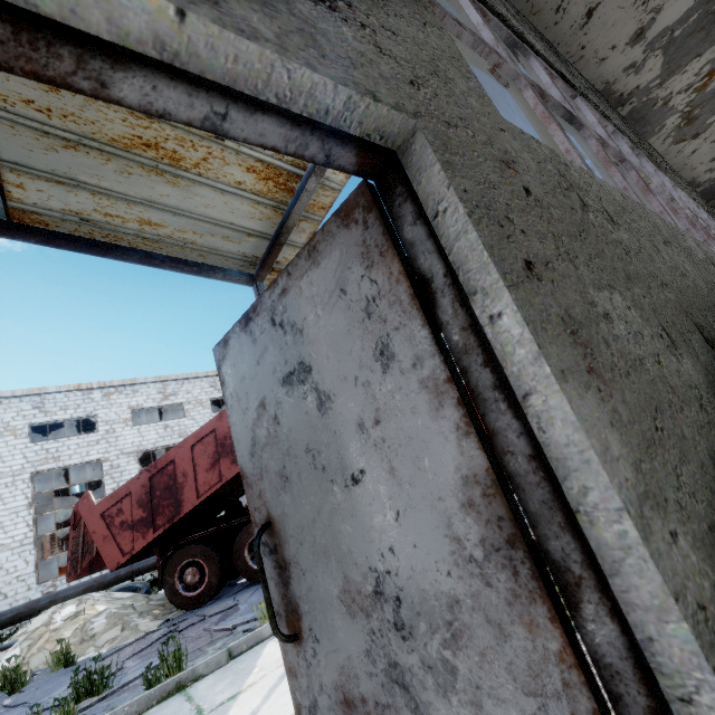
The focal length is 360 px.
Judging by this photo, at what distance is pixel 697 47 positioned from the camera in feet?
23.7

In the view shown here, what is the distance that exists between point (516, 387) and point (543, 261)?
459 millimetres

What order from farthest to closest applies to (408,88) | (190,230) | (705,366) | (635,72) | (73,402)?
1. (73,402)
2. (635,72)
3. (190,230)
4. (705,366)
5. (408,88)

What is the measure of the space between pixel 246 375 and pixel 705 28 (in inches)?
432

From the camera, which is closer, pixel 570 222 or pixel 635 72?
pixel 570 222

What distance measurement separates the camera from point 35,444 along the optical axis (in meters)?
18.3

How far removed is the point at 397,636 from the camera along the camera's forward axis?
104cm

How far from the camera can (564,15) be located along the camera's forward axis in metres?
5.73

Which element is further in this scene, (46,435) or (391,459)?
(46,435)

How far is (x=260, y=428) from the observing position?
60.2 inches

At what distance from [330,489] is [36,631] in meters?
10.9

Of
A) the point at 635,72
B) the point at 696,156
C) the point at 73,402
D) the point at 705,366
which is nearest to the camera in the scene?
the point at 705,366

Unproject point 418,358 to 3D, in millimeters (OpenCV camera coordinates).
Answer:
(168, 2, 988)

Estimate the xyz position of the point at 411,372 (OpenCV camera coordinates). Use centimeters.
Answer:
(15, 4, 100)

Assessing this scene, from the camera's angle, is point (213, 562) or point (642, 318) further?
point (213, 562)

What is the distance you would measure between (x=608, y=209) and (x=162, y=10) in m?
2.27

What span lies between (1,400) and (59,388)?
2.36m

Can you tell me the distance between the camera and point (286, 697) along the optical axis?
2.95 m

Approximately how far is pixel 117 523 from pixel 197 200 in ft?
29.0

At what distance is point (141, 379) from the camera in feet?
72.5

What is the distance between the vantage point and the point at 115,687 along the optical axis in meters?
4.51

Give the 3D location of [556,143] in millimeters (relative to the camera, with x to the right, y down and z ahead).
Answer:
(1483, -1591, 2658)

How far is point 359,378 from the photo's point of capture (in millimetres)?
1140
